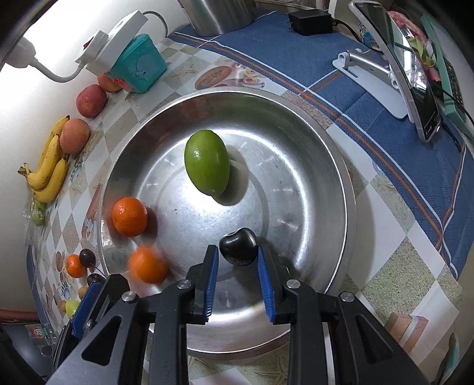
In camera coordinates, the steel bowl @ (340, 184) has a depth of ten centimetres.
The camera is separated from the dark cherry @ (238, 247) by eleven centimetres.
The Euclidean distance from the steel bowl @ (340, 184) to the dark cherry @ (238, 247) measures eight centimetres.
